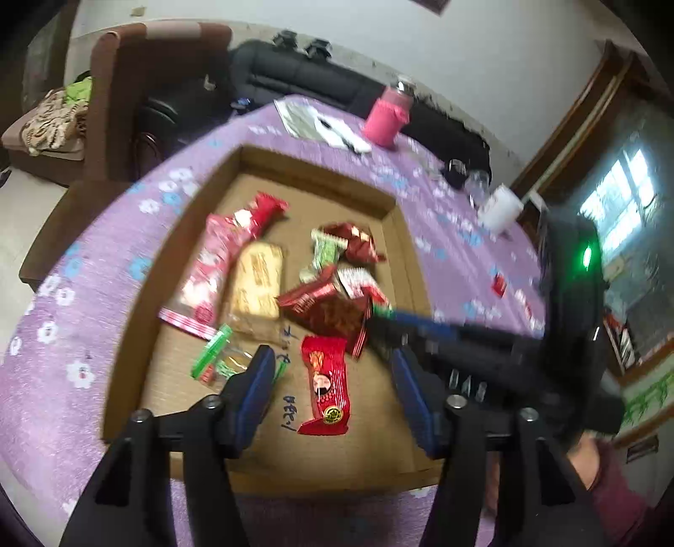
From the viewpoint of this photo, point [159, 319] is 0.140 metres away.
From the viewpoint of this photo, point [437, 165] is 0.645 metres away.
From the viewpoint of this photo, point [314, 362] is 0.159 metres away.
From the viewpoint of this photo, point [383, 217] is 0.326 metres away.
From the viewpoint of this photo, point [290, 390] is 0.156 metres away.
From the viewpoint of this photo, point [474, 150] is 1.363 metres away.
